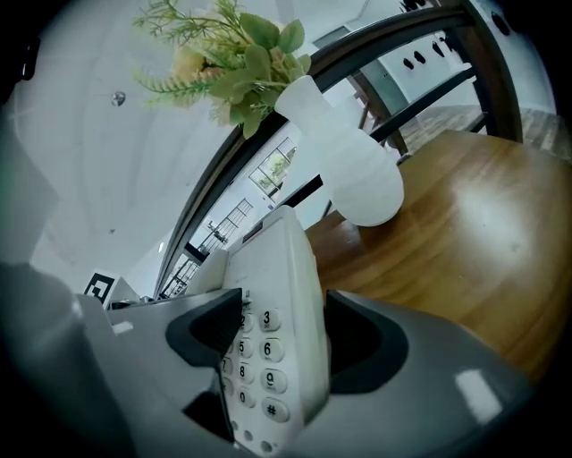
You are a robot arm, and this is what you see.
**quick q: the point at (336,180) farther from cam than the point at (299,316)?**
Yes.

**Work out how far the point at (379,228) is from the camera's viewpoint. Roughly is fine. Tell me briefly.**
Roughly 0.17m from the viewpoint.

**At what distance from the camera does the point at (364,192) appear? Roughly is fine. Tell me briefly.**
It's roughly 0.15m from the lens.

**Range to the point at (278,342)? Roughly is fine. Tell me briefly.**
It's roughly 0.06m from the lens.

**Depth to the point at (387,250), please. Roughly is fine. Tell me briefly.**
Somewhere near 0.14m.

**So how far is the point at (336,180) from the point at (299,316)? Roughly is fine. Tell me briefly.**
I get 0.15m.

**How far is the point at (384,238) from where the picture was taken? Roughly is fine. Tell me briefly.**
The point at (384,238) sits about 0.15m away.

